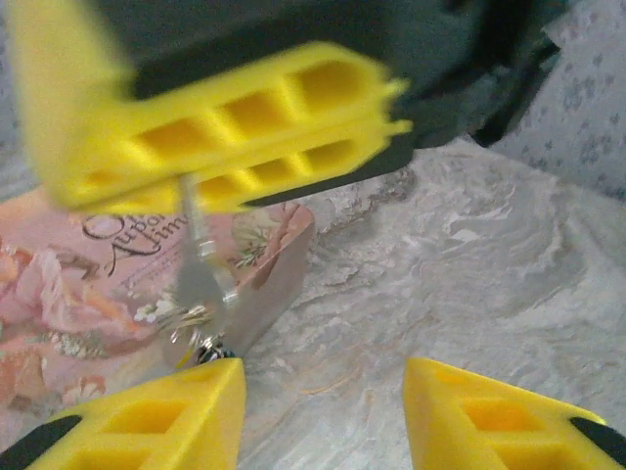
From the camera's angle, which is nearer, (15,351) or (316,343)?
(15,351)

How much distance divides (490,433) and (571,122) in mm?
629

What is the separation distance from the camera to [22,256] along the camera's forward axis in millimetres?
233

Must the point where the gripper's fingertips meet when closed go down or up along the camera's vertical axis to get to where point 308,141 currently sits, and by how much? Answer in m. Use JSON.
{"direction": "up", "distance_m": 0.050}

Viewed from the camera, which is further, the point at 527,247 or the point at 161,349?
the point at 527,247

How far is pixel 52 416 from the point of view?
16.9cm

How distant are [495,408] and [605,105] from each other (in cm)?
61.3

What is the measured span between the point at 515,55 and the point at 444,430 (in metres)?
0.062

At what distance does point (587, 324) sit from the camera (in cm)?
35.4

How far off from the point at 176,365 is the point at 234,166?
17.0 centimetres

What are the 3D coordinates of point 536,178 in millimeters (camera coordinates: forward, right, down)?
(542, 321, -80)

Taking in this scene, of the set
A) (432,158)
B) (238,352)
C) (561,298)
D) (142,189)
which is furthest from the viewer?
(432,158)

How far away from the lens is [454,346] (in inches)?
12.64

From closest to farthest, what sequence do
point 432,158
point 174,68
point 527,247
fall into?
point 174,68
point 527,247
point 432,158

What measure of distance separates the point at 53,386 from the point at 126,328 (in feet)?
0.133

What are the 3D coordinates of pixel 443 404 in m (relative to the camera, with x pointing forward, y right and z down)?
(0.068, 0.024, 0.030)

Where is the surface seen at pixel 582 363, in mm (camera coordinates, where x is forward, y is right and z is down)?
(322, 230, 109)

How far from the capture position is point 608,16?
47.3cm

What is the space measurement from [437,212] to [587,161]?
0.940 ft

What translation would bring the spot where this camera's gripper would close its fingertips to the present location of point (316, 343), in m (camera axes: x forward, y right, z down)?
(0.216, 0.003, 0.052)

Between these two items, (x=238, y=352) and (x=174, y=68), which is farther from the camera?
(x=238, y=352)

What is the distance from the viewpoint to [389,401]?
0.279 meters

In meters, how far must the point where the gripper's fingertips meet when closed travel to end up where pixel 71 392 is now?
0.147

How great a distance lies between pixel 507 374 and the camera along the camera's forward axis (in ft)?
1.003

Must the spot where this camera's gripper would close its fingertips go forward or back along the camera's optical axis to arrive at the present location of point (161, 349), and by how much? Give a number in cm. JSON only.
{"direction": "forward", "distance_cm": 10.6}

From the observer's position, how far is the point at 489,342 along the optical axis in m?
0.327

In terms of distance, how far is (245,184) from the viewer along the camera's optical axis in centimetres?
7.4
